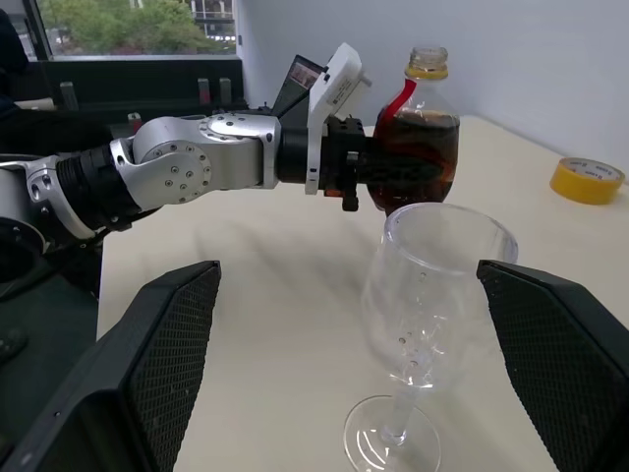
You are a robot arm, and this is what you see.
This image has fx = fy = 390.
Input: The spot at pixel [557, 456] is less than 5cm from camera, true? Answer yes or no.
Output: no
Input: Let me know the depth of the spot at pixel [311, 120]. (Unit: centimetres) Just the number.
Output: 29.6
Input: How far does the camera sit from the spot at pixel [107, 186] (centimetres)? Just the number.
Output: 28.8
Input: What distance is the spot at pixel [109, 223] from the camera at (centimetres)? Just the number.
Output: 30.7
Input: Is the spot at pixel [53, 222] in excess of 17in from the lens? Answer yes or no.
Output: no
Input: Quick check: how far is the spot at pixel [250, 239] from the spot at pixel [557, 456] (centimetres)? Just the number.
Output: 39.2
